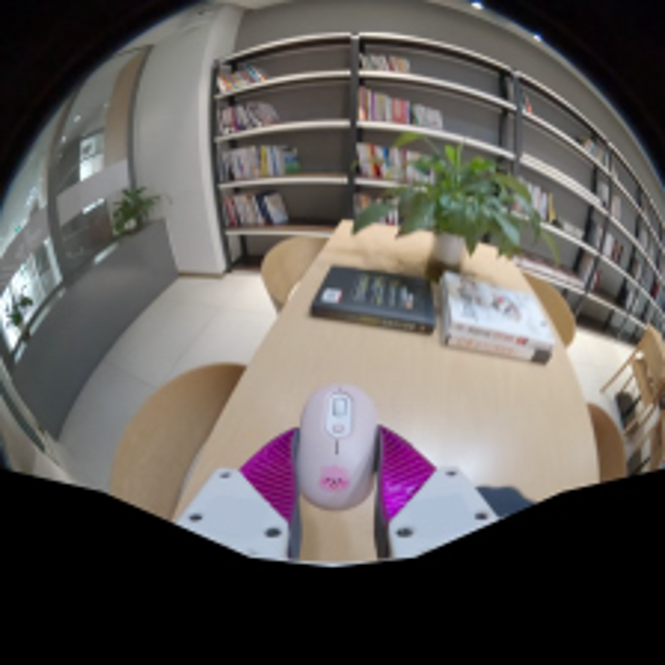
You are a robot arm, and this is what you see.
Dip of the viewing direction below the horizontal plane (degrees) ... 42°
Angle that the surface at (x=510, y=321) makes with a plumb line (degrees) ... 89°
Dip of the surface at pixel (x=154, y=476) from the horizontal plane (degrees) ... 64°
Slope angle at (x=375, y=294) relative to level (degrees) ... 1°
